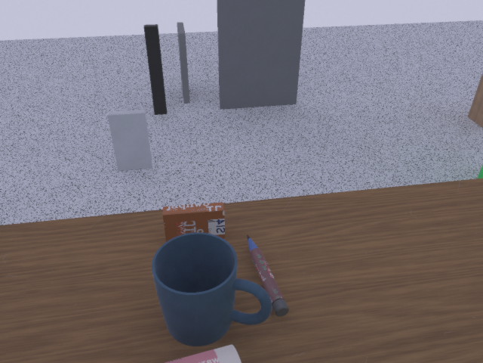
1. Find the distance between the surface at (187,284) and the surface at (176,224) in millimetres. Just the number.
81
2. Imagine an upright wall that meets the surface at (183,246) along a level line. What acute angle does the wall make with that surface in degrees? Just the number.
2
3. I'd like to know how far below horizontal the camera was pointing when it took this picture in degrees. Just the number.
35
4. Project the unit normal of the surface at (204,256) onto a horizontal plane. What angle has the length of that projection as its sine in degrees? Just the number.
87
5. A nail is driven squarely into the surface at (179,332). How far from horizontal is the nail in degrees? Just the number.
6
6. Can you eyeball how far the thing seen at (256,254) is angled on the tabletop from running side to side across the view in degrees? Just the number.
73
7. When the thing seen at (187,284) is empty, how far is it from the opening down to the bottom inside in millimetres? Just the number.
75
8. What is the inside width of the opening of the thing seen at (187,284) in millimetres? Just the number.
70
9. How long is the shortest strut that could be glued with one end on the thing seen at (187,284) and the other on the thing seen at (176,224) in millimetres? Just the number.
73
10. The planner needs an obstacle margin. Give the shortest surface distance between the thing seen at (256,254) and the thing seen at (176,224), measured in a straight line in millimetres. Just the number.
26
